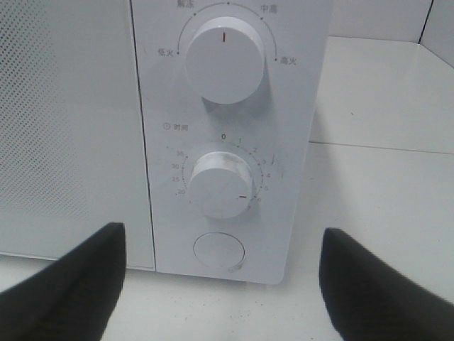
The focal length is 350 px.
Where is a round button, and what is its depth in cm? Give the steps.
Location: (225, 53)
Edges: (225, 17), (225, 103)
Size in the image = 103 - 17 = 86 px
True size ≈ 3.8 cm
Distance = focal length · true size / size in the image = 350 · 3.8 / 86 = 15.5 cm
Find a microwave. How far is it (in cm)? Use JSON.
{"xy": [154, 116], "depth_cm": 19.3}
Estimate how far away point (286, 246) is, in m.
0.24
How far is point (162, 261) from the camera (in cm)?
25.6
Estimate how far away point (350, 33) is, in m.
0.86
